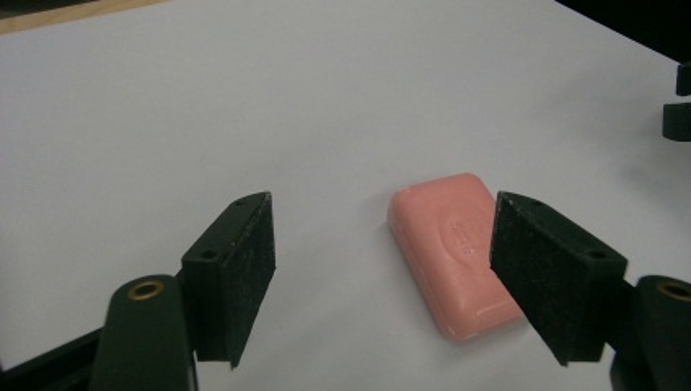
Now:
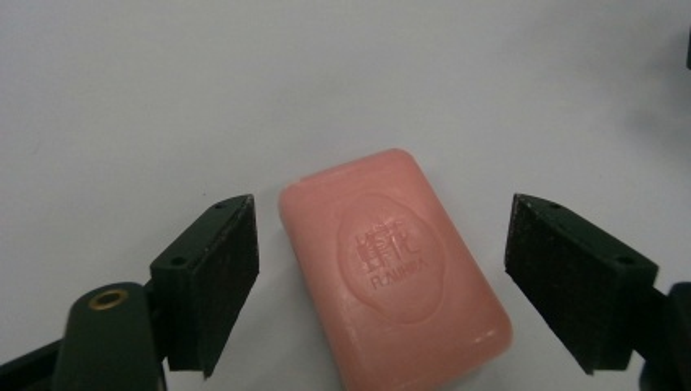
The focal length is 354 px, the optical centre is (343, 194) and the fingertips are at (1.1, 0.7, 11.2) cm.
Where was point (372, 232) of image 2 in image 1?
[461, 222]
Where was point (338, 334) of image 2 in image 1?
[443, 281]
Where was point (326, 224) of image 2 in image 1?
[430, 214]
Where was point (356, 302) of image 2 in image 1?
[454, 261]
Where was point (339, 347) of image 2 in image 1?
[445, 289]
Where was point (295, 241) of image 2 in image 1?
[408, 225]
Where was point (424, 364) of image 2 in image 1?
[501, 300]
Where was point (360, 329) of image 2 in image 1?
[459, 277]
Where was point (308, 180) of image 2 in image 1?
[415, 187]
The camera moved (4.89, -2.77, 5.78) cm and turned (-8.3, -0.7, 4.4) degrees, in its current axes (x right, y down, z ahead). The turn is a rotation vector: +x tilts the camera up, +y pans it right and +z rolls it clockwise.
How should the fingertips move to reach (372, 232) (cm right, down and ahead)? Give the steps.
Match in image 1: (461, 222)
Lens distortion: small
Without the rotation = (461, 222) rotated by (8.3, 0.7, -4.4) degrees = (466, 161)
Shift in x = 466 - 372 = 94 px
Pixels from centre = 466 - 343 = 123 px
Depth = (focal length * move right - pixels from centre * move ahead) / shift = (354 * 4.89 - 123 * 5.78) / 94 = (1731.06 - 710.94) / 94 = 1020.12 / 94 = 10.9 cm
Right of the camera = (x - centre x) * depth / focal length = (372 - 343) * 10.9 / 354 = 0.9 cm
Down from the camera = (y - centre y) * depth / focal length = (232 - 194) * 10.9 / 354 = 1.2 cm
Offset = (right, down, depth) - fingertips = (0.9, 1.2, 10.9) - (1.1, 0.7, 11.2) = (-0.2, 0.5, -0.3) cm
If I closed now, would that point be between the fingertips? yes
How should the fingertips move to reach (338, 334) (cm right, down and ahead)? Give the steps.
Match in image 1: (443, 281)
Lens distortion: small
Without the rotation = (443, 281) rotated by (8.3, 0.7, -4.4) degrees = (450, 221)
Shift in y = 221 - 334 = -113 px
Pixels from centre = 221 - 194 = 27 px
Depth = (focal length * move down - pixels from centre * move ahead) / shift = (354 * (-2.77) - 27 * 5.78) / (-113) = (-980.58 - 156.06) / (-113) = -1136.64 / (-113) = 10.1 cm
Right of the camera = (x - centre x) * depth / focal length = (338 - 343) * 10.1 / 354 = -0.1 cm
Down from the camera = (y - centre y) * depth / focal length = (334 - 194) * 10.1 / 354 = 4.0 cm
Offset = (right, down, depth) - fingertips = (-0.1, 4.0, 10.1) - (1.1, 0.7, 11.2) = (-1.2, 3.3, -1.1) cm
If I closed now, would that point be between the fingertips? no
